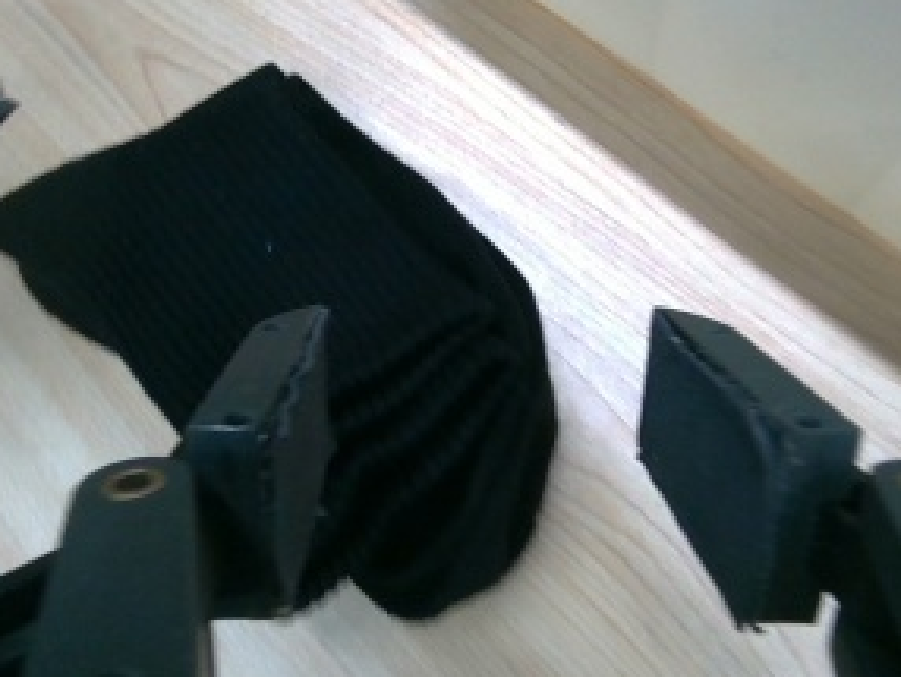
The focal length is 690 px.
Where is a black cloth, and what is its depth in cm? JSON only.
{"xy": [250, 215], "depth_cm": 18.0}
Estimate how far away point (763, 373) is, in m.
0.079
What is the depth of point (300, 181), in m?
0.180
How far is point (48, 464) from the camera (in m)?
0.183
